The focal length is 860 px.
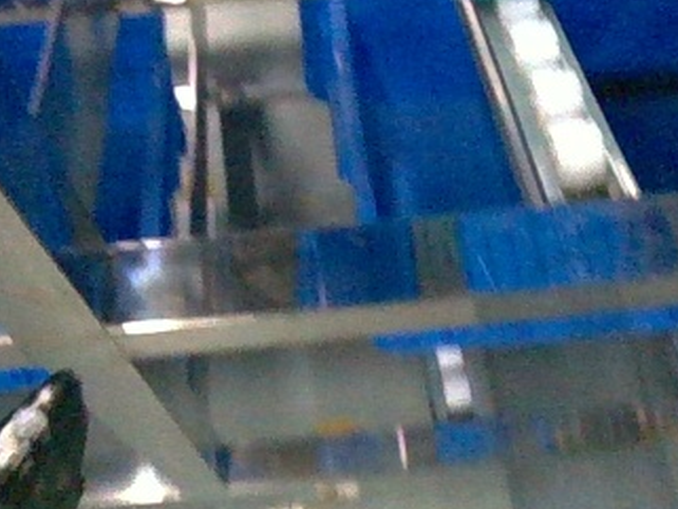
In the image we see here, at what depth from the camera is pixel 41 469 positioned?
3.29 inches

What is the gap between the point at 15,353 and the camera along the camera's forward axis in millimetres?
328

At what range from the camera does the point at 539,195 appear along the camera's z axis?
0.390 meters

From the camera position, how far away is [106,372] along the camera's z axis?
35.1cm

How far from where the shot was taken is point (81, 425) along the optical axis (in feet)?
0.320

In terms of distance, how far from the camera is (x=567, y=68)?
16.58 inches

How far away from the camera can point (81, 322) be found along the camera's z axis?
30.5cm

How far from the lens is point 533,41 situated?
0.427 meters

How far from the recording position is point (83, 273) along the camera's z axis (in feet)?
1.037
